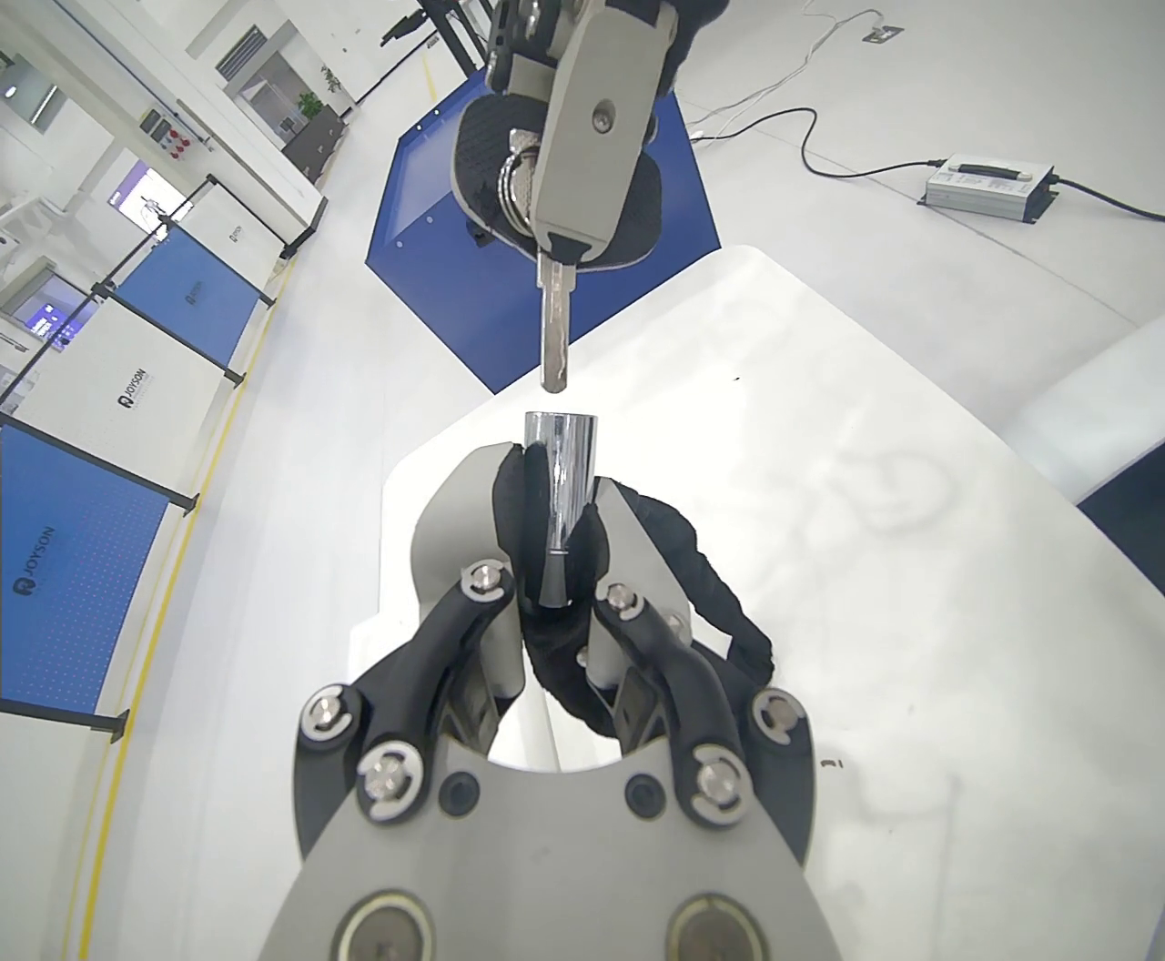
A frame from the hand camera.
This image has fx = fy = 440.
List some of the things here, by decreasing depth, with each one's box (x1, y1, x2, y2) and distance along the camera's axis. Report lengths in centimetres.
1. white barrier panel: [179, 185, 284, 290]; 443.0 cm
2. blue barrier panel: [116, 229, 260, 365]; 370.5 cm
3. white barrier panel: [17, 301, 223, 488]; 289.1 cm
4. silver power adapter: [919, 154, 1057, 223]; 95.2 cm

